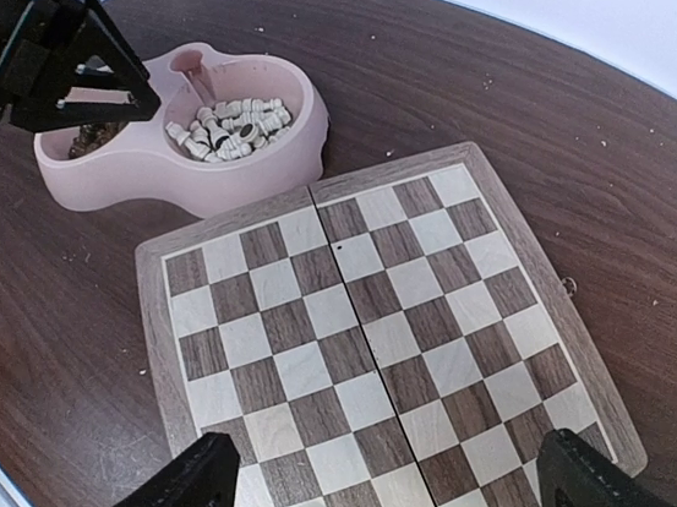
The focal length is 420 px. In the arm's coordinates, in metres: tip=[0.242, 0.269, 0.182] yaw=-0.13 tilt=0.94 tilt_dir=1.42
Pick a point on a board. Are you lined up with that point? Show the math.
Board: at (374, 326)
Where the gripper would land if it went straight down: (381, 459)
Offset right in the image ~ -0.005 m
Offset up in the image ~ 0.083 m
Image right, in the arm's axes = (cos(yaw), sin(yaw)) = (cos(-0.13), sin(-0.13)) = (0.992, -0.130)
Image up, in the arm's axes = (-sin(yaw), cos(yaw)) = (0.130, 0.992)
Move = offset right * image right + offset up * image up = -0.005 * (0.992, -0.130) + 0.083 * (0.130, 0.992) = (0.006, 0.083) m
Target = tip + move = (0.242, 0.269) + (0.006, 0.083) = (0.248, 0.352) m
Distance to move = sqrt(0.006**2 + 0.083**2) = 0.083 m
Lined up (within 0.02 m)? 0.083 >= 0.02, so no
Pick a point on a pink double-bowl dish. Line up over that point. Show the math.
Pink double-bowl dish: at (140, 164)
Where the gripper would land if it went straight down: (381, 459)
Offset right in the image ~ -0.196 m
Offset up in the image ~ 0.202 m
Image right, in the arm's axes = (cos(yaw), sin(yaw)) = (cos(-0.13), sin(-0.13)) = (0.992, -0.130)
Image up, in the arm's axes = (-sin(yaw), cos(yaw)) = (0.130, 0.992)
Move = offset right * image right + offset up * image up = -0.196 * (0.992, -0.130) + 0.202 * (0.130, 0.992) = (-0.168, 0.226) m
Target = tip + move = (0.242, 0.269) + (-0.168, 0.226) = (0.074, 0.495) m
Distance to move = sqrt((-0.168)**2 + 0.226**2) = 0.282 m
Lined up before the move (within 0.02 m)? 0.282 >= 0.02, so no
